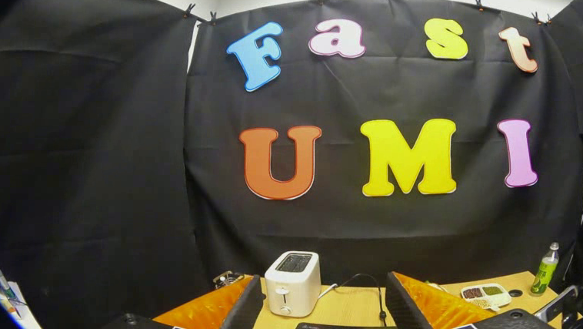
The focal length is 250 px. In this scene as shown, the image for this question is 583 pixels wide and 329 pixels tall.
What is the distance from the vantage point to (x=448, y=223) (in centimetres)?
68.2

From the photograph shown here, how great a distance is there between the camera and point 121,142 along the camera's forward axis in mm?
678

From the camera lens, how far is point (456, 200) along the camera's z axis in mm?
681

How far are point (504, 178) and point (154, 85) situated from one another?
1.342 meters

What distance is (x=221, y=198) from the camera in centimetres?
89.9

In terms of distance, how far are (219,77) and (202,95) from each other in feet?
0.357

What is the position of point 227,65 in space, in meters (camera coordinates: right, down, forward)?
(-0.285, -0.474, 0.945)

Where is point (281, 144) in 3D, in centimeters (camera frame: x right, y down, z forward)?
(-3.5, -8.0, 86.3)

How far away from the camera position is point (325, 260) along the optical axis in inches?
31.08

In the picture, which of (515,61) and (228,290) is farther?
(515,61)

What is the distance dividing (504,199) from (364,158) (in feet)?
1.822

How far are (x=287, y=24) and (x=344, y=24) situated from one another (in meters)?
0.241

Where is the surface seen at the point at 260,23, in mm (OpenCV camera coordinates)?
(-163, -703, 919)

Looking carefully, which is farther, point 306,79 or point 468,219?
point 306,79

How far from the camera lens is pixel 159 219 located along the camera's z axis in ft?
2.548

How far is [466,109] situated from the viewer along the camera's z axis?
680 millimetres

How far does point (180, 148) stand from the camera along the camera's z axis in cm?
89.4

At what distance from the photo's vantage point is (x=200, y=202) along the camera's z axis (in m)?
0.928

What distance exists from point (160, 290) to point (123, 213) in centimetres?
34.4

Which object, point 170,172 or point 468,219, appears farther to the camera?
point 170,172

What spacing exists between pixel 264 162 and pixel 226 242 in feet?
1.283
